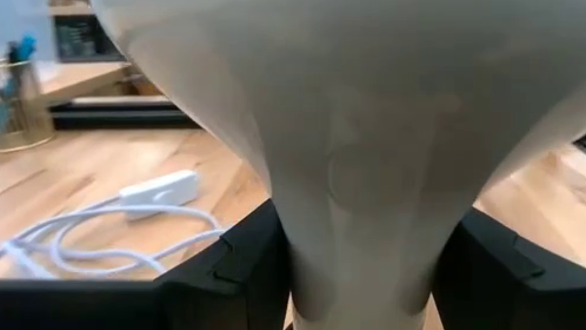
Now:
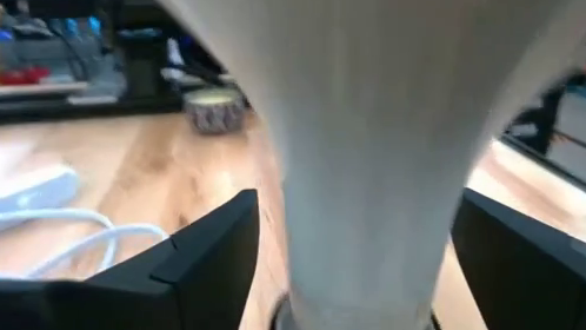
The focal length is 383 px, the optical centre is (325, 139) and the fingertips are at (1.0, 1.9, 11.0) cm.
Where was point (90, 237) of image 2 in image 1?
[200, 234]
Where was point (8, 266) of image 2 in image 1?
[141, 249]
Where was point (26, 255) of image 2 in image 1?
[156, 241]
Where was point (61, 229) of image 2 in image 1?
[183, 224]
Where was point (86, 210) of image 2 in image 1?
[200, 211]
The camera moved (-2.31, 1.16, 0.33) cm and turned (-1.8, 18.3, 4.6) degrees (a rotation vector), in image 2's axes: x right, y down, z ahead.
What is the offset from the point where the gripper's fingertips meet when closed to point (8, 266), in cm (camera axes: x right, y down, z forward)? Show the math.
Same point in image 1: (141, 249)
Lens distortion: small
Corrected for the turn = (141, 249) rotated by (1.8, -18.3, -4.6) degrees = (-28, 285)
Disparity in x = -28 − 8 = -36 px
Pixels from centre = -28 − 325 = -353 px
Depth = (focal length × move right − pixels from centre × move ahead) ÷ disparity = (383 × (-2.31) − (-353) × 0.33) ÷ (-36) = (-884.73 − (-116.49)) ÷ (-36) = -768.24 ÷ (-36) = 21.3 cm
Right of the camera ≈ -17.9 cm
Down from the camera ≈ 7.3 cm
Offset = (right, down, depth) − fingertips = (-17.9, 7.3, 21.3) − (1.0, 1.9, 11.0) = (-18.9, 5.4, 10.3) cm
Between the fingers? no
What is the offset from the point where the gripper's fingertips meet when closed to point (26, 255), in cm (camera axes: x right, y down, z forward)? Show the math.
Same point in image 1: (156, 241)
Lens distortion: small
Corrected for the turn = (156, 241) rotated by (1.8, -18.3, -4.6) degrees = (-7, 271)
Disparity in x = -7 − 26 = -33 px
Pixels from centre = -7 − 325 = -332 px
Depth = (focal length × move right − pixels from centre × move ahead) ÷ disparity = (383 × (-2.31) − (-332) × 0.33) ÷ (-33) = (-884.73 − (-109.56)) ÷ (-33) = -775.17 ÷ (-33) = 23.5 cm
Right of the camera ≈ -18.7 cm
Down from the camera ≈ 7.2 cm
Offset = (right, down, depth) − fingertips = (-18.7, 7.2, 23.5) − (1.0, 1.9, 11.0) = (-19.7, 5.3, 12.5) cm
Between the fingers? no
